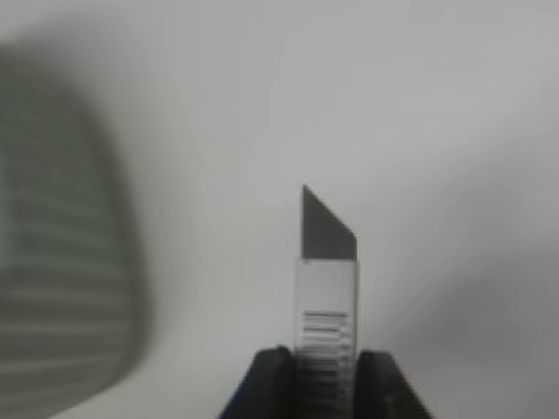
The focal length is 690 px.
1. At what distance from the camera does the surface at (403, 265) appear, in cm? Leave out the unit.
24.3
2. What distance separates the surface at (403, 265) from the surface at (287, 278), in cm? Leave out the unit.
4.6
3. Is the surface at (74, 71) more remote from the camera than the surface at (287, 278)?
yes
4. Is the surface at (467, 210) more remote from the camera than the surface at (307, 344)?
yes
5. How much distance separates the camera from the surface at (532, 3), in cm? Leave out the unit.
23.6
